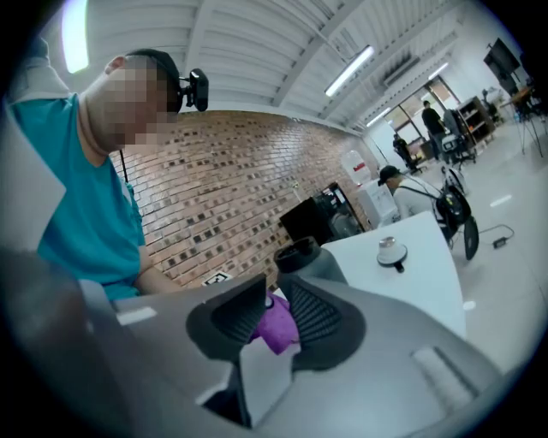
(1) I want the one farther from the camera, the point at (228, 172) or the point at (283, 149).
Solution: the point at (283, 149)
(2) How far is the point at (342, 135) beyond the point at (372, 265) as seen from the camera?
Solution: 267.3 cm
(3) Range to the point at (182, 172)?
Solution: 80.5 cm
